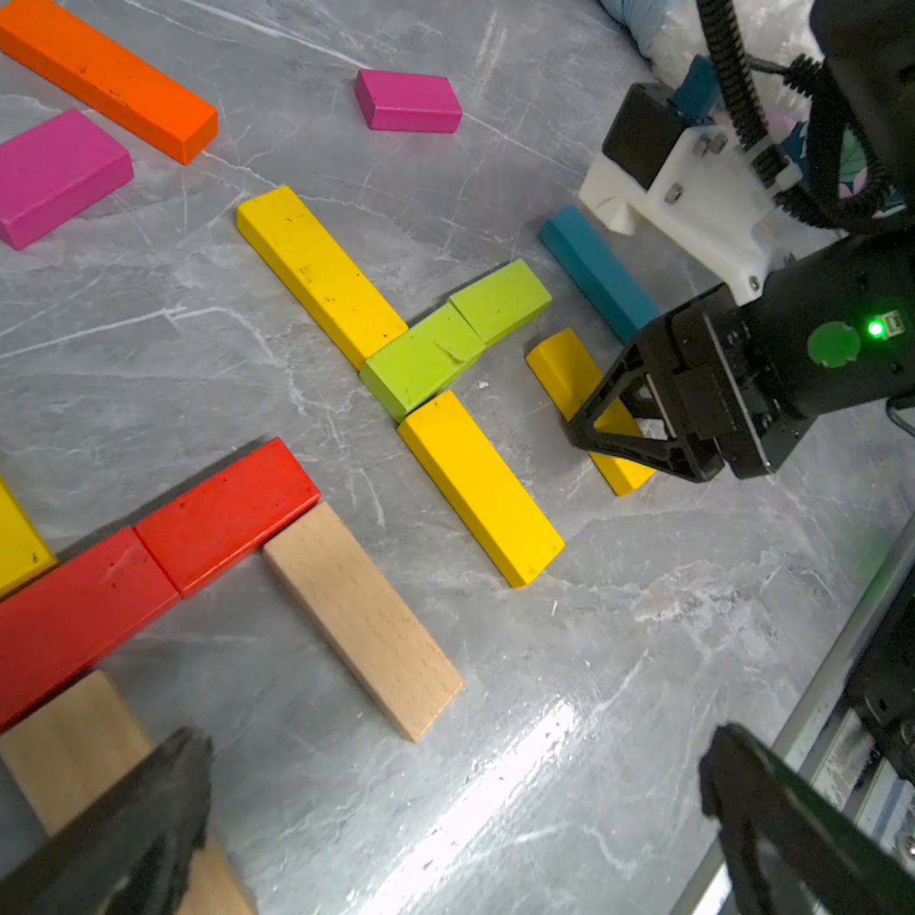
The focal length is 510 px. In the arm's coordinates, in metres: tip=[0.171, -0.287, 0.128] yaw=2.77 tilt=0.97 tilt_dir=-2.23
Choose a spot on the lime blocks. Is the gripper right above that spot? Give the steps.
Lime blocks: pixel (454, 341)
Spot straight below the gripper: (351, 736)
Offset right in the picture: about 0.032 m
Offset up in the picture: about 0.166 m
Picture right, in the arm's axes = (cos(yaw), sin(yaw)) = (cos(2.77), sin(2.77)) = (-0.932, 0.363)
Picture up, in the arm's axes = (-sin(yaw), cos(yaw)) = (-0.363, -0.932)
Move = offset right * picture right + offset up * picture up = 0.032 * (-0.932, 0.363) + 0.166 * (-0.363, -0.932) = (-0.090, -0.143) m
Goal = tip + move = (0.171, -0.287) + (-0.090, -0.143) = (0.081, -0.430) m
Length of the move = sqrt((-0.090)^2 + (-0.143)^2) = 0.169 m
Lined up (within 0.02 m)? 0.169 >= 0.02, so no
